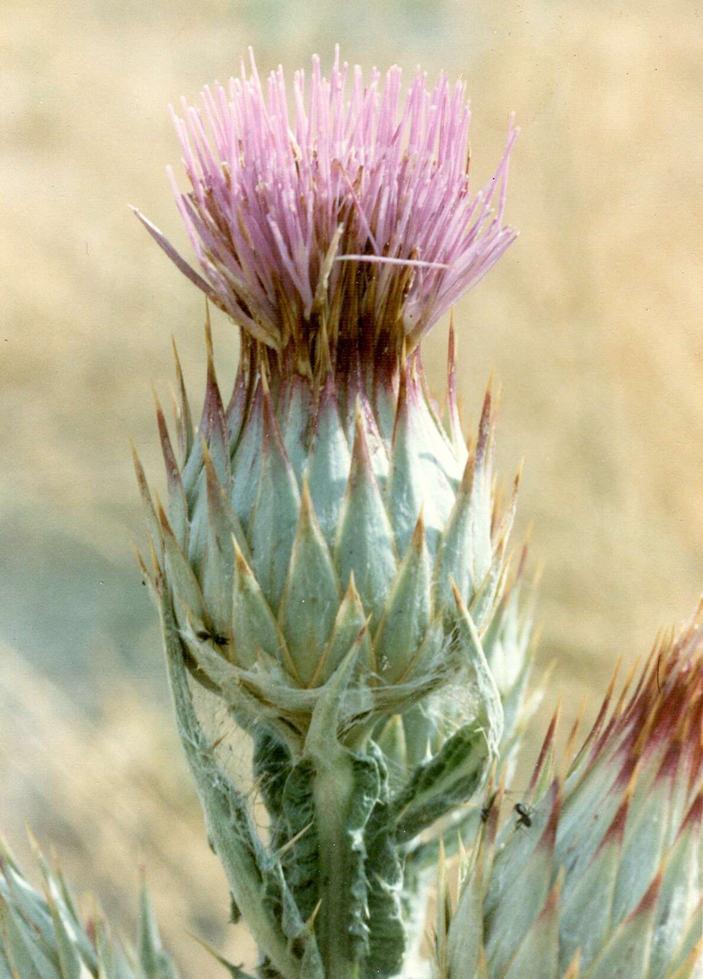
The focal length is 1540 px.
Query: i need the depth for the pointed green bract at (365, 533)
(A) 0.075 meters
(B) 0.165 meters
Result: B
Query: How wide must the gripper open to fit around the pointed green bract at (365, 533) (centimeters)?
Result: 0.6 centimeters
